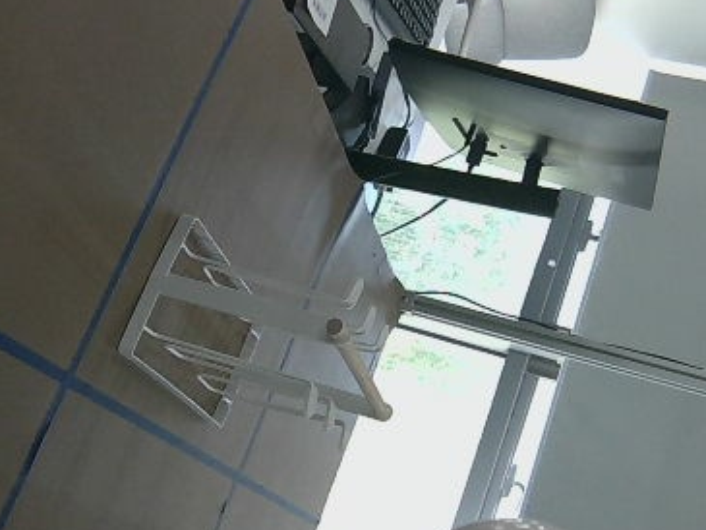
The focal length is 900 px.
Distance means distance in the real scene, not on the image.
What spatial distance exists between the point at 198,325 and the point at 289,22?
11.86 inches

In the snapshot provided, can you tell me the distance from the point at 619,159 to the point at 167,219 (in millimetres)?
640

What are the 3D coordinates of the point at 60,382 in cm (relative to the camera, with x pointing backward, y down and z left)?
(-65.9, 8.7, 21.7)

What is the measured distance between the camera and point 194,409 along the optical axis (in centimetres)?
87.4

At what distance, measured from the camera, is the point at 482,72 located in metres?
1.010

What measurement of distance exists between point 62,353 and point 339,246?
1.805 ft

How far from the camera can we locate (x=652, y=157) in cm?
110.2

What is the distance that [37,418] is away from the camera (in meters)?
0.644

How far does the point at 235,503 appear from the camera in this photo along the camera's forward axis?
104.2 centimetres

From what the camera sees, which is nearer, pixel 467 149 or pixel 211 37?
pixel 211 37

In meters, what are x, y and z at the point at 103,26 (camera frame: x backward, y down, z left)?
(-0.610, -0.160, 0.168)

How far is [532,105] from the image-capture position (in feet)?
3.414

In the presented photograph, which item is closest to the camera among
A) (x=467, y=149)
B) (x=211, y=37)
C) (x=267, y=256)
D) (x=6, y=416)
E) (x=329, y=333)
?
(x=6, y=416)

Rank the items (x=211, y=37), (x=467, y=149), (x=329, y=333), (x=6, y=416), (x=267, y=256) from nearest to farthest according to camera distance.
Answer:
(x=6, y=416) → (x=329, y=333) → (x=211, y=37) → (x=267, y=256) → (x=467, y=149)

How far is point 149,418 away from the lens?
0.799 m

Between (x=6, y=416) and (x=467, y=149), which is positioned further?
(x=467, y=149)

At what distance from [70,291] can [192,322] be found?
0.197 metres

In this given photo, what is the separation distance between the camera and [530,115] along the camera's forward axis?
107.8 centimetres

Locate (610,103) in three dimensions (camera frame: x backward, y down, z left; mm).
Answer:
(-968, -170, -271)

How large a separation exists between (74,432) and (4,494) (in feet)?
0.255

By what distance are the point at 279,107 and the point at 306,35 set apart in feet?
0.499

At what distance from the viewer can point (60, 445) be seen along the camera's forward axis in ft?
2.226
